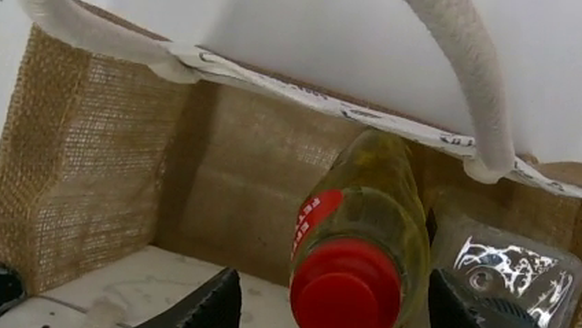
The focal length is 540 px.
**Where along the depth axis is the yellow bottle at (x=360, y=227), counting from the camera? Report lengths in centimetres. No need to be exact. Tell me briefly.**
The camera sees the yellow bottle at (x=360, y=227) at a depth of 15 centimeters.

